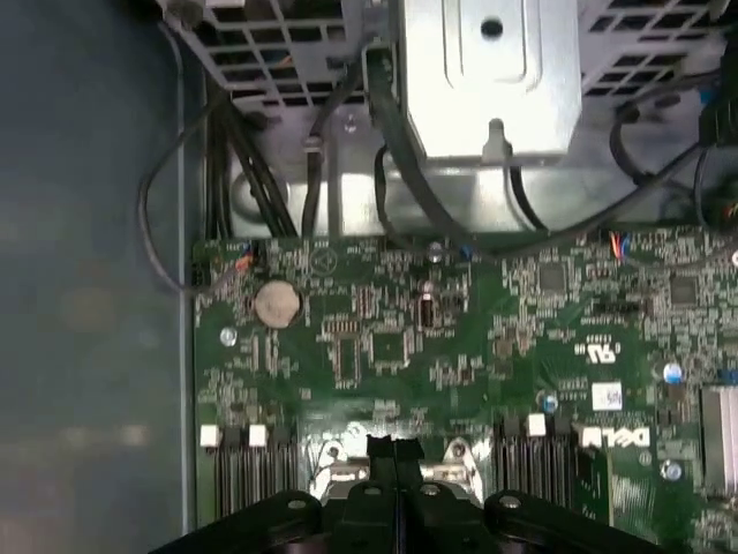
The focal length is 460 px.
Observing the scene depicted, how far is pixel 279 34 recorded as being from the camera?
0.16m

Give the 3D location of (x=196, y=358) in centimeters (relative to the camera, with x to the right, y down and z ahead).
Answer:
(-7.9, 3.5, 20.9)

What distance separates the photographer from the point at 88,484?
0.450 feet

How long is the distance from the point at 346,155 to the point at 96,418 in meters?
0.15

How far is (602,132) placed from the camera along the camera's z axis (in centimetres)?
22.2

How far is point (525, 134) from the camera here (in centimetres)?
12.5

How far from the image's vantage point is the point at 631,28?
159mm

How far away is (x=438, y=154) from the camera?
0.414 ft

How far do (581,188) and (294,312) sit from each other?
150 mm

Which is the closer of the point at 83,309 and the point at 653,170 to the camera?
the point at 83,309

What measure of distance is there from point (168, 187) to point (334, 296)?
8.6 cm

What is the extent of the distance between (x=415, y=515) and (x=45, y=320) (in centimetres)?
10.9

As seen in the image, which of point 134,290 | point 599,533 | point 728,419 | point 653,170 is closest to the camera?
point 599,533

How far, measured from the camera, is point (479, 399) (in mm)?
205

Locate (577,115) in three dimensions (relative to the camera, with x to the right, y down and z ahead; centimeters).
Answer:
(5.8, -4.6, 12.5)

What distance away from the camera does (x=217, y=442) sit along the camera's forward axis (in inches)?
7.54

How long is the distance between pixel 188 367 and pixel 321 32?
0.493 ft

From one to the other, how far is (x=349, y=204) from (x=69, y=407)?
14.3 cm

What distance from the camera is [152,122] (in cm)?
18.2

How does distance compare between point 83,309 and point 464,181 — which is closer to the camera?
point 83,309

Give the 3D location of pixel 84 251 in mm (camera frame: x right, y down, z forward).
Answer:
(-88, -10, 139)

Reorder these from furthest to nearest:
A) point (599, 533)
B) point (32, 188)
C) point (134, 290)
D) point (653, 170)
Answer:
point (653, 170)
point (134, 290)
point (32, 188)
point (599, 533)

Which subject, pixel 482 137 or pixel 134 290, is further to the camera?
pixel 134 290
